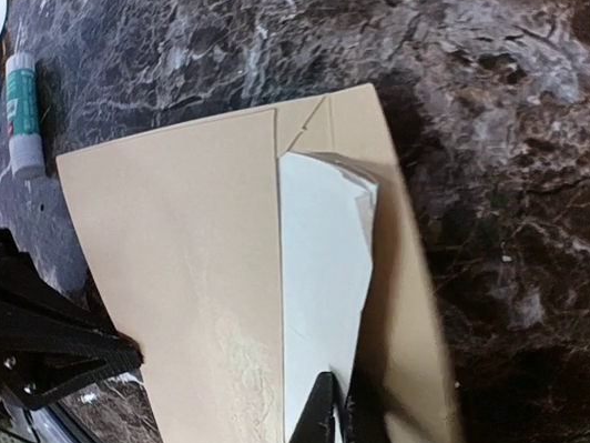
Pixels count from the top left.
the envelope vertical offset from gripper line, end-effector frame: up by 1.2 inches
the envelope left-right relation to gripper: left
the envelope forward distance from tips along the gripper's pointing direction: 1.8 inches
